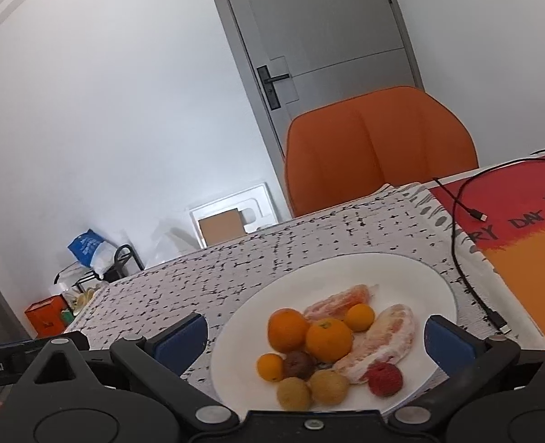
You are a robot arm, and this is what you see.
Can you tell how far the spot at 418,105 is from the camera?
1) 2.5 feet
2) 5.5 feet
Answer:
1
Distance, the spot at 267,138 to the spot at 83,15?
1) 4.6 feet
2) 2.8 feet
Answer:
1
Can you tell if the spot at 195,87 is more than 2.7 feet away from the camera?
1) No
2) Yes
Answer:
2
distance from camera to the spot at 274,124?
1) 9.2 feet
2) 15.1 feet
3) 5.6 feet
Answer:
3
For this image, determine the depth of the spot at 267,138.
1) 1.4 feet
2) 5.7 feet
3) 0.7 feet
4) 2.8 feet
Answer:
2
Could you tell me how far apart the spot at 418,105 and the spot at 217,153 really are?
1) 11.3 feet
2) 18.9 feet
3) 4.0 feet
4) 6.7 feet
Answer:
3
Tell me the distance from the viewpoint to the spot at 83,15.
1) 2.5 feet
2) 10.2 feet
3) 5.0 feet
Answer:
3
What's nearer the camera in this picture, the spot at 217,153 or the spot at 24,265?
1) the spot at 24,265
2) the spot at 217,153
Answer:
2
